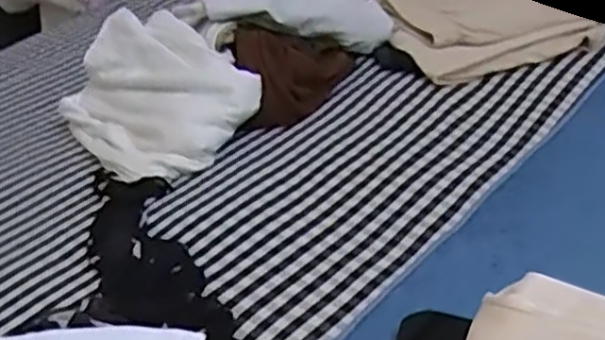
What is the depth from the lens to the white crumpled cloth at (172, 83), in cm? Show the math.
Edges: (88, 48), (218, 149)
Actual size parallel to the image plane ≈ 24.3 cm
Size in the image = √((218 - 88)² + (149 - 48)²) = 165 px
Focal length ≈ 740 px
Depth = focal length · actual size / size in the image = 740 · 24.3 / 165 = 109.0 cm
